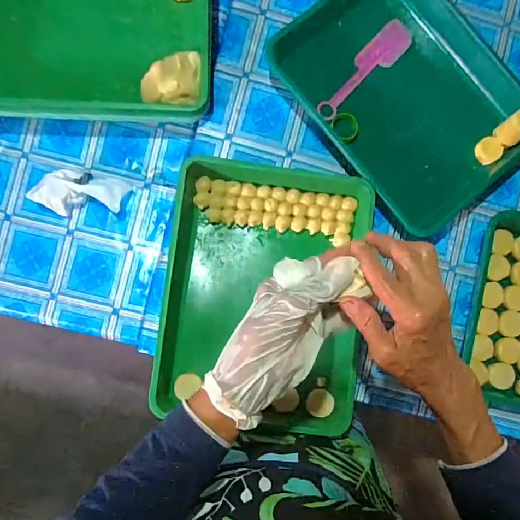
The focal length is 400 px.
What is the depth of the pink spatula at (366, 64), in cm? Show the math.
Edges: (407, 27), (321, 115)
True span parallel to the image plane ≈ 19.1 cm
Apparent span = √((407 − 321)² + (115 − 27)²) = 123 px
Depth = focal length × true span / apparent span = 400 × 19.1 / 123 = 62.1 cm
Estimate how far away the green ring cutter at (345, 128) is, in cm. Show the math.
Edges: (345, 112), (346, 144)
True span parallel to the image plane ≈ 4.8 cm
Apparent span = √((346 − 345)² + (144 − 112)²) = 32 px
Depth = focal length × true span / apparent span = 400 × 4.8 / 32 = 60.0 cm
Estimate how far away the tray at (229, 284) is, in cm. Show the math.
Edges: (306, 171), (276, 428)
True span parallel to the image plane ≈ 36.9 cm
Apparent span = √((306 − 276)² + (428 − 171)²) = 259 px
Depth = focal length × true span / apparent span = 400 × 36.9 / 259 = 57.0 cm
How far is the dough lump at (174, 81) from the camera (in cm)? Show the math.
Edges: (140, 81), (200, 80)
True span parallel to the image plane ≈ 8.9 cm
Apparent span = √((200 − 140)² + (81 − 80)²) = 60 px
Depth = focal length × true span / apparent span = 400 × 8.9 / 60 = 59.3 cm
